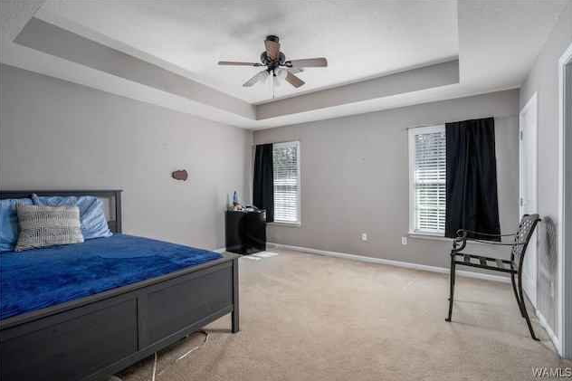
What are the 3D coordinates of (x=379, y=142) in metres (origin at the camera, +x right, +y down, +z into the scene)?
(1.46, -0.75, 4.47)

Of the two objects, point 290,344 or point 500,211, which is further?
point 500,211

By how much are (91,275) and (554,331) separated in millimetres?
3261

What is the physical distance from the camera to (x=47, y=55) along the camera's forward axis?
2.63m

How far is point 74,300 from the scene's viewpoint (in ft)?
4.91

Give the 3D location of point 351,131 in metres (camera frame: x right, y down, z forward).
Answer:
(1.08, -0.97, 4.73)

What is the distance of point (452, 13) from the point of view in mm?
2407

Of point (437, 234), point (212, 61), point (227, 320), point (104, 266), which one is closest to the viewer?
point (104, 266)

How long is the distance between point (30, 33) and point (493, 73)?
4447mm

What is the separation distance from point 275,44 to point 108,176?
2.65 meters

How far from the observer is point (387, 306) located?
9.48 feet

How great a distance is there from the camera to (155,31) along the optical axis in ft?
8.78

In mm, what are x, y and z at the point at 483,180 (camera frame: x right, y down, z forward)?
(2507, -126, 3647)

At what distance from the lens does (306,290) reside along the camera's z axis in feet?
10.9

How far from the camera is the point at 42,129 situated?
10.0 ft

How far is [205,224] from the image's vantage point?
487 centimetres

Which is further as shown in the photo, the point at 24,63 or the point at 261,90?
the point at 261,90

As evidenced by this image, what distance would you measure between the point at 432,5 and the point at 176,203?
3.92m

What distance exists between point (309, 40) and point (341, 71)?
2.98 feet

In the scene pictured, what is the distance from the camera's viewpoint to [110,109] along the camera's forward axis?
3624mm

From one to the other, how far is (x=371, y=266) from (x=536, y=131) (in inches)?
101

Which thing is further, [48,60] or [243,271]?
[243,271]

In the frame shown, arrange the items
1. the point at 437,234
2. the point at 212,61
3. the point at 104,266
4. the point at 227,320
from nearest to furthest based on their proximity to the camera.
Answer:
the point at 104,266 < the point at 227,320 < the point at 212,61 < the point at 437,234
